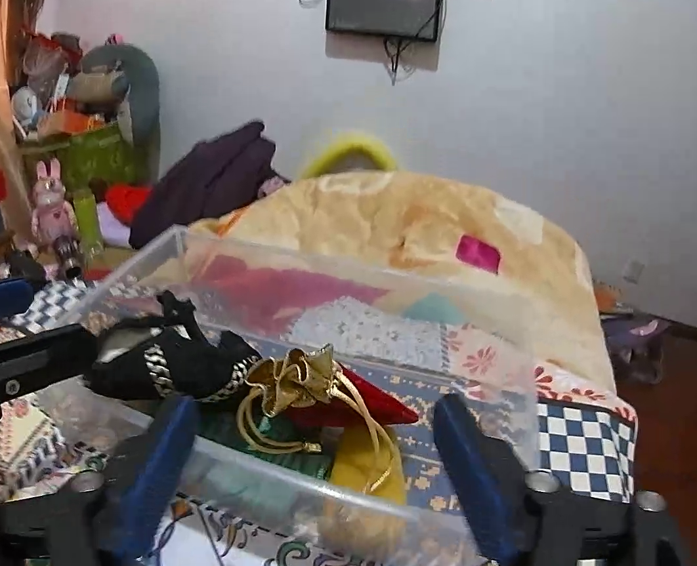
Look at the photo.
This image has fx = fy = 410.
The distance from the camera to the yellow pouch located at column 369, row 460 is 0.184 meters.
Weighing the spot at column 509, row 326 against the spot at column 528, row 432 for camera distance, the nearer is the spot at column 528, row 432.
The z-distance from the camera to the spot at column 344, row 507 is 0.134 meters.
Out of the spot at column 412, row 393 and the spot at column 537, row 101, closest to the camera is the spot at column 412, row 393.
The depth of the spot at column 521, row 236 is 0.746 meters.
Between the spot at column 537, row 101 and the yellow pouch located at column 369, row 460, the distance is 1.501 meters.
